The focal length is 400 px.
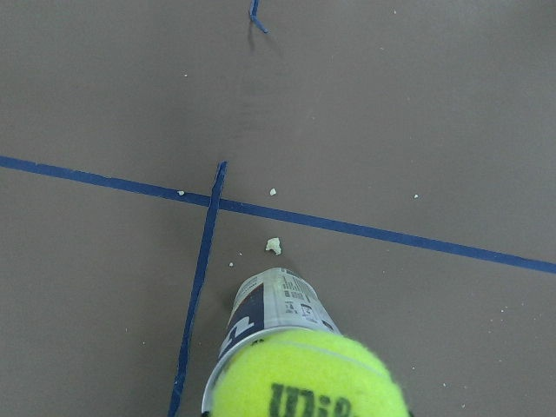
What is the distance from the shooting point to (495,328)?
1.269 feet

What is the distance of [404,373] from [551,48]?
34.2 cm

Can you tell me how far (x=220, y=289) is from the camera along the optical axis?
1.236 feet

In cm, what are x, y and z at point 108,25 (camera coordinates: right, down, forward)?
(-15.6, -17.0, 37.0)

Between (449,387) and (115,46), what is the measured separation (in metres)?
0.45

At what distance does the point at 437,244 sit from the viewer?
1.259 ft

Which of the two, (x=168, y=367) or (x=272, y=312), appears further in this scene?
(x=168, y=367)

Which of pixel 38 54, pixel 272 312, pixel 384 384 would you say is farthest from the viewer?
pixel 38 54

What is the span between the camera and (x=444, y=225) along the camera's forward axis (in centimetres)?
38.4

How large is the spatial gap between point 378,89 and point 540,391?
332 millimetres

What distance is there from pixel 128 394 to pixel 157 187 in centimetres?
19.5

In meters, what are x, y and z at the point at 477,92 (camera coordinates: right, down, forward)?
(0.189, -0.112, 0.383)

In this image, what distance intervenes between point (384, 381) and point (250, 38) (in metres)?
0.33

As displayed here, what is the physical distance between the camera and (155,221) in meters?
0.37

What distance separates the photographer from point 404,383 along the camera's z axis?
38.4cm

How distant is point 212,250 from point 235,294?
0.05 metres

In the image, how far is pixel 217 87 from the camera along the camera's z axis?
37.4cm

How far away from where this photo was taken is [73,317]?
14.66 inches

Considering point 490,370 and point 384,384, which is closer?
point 384,384

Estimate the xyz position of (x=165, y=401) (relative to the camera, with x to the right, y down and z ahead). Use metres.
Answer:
(-0.105, 0.179, 0.376)

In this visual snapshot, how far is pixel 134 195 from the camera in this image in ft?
1.22

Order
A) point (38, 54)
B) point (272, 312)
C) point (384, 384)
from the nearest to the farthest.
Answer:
point (384, 384)
point (272, 312)
point (38, 54)
